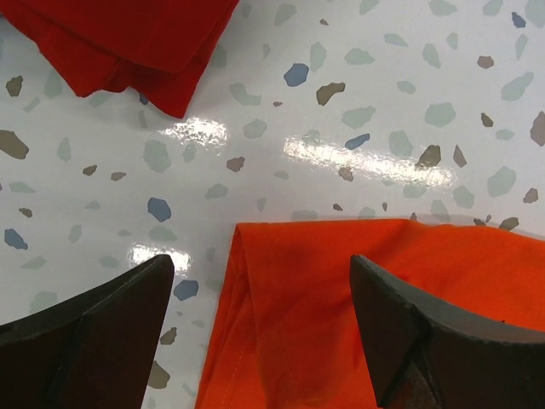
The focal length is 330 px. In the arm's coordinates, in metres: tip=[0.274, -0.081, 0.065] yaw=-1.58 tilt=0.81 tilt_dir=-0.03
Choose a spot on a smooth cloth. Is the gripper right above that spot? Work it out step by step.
Smooth cloth: at (286, 351)
Going straight down, the gripper lands at: (260, 248)
Gap right in the picture ≈ 0.015 m
Gap up in the picture ≈ -0.055 m
Picture right, in the arm's axes = (cos(yaw), sin(yaw)) = (cos(-1.58), sin(-1.58)) = (-0.009, -1.000)
Picture up, in the arm's axes = (-sin(yaw), cos(yaw)) = (1.000, -0.009)
Move = gap right · picture right + gap up · picture up = 0.015 · (-0.009, -1.000) + (-0.055) · (1.000, -0.009) = (-0.055, -0.015) m
Goal = tip + move = (0.274, -0.081) + (-0.055, -0.015) = (0.219, -0.096) m
Length of the move = √((-0.055)² + (-0.015)²) = 0.057 m
Lined up (within 0.02 m)? 0.057 ≥ 0.02, so no
